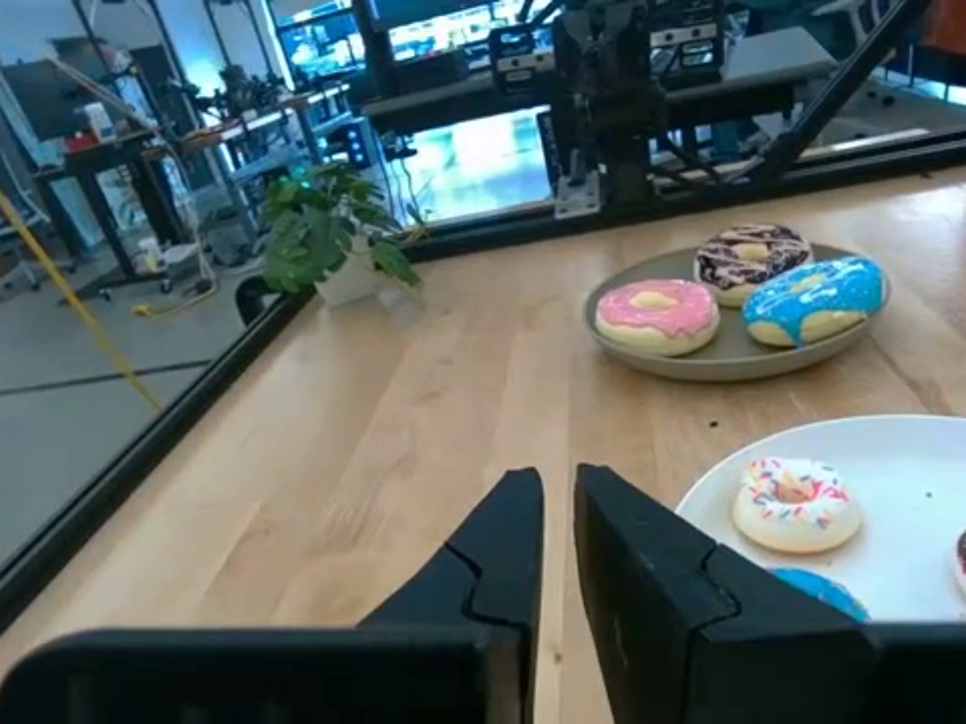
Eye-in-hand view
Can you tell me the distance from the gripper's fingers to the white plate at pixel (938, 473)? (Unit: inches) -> Looks like 10.8 in.
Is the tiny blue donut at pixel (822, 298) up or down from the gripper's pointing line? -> Move down.
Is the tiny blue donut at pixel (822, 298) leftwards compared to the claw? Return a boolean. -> false
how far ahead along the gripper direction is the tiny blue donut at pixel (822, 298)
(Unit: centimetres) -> 29.1 cm or so.
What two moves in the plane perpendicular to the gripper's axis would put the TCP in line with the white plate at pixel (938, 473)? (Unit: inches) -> It's 7.7 in right and 3.6 in down in the gripper's frame.
